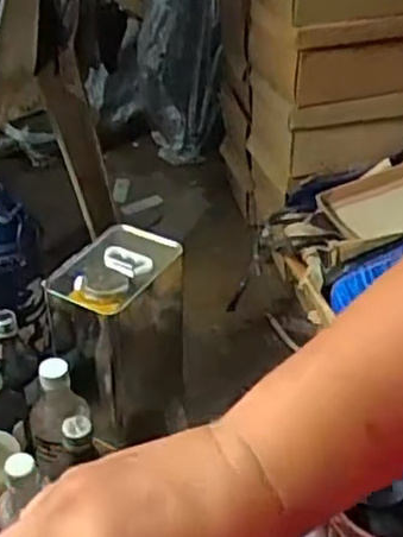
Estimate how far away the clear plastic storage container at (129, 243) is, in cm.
89.6
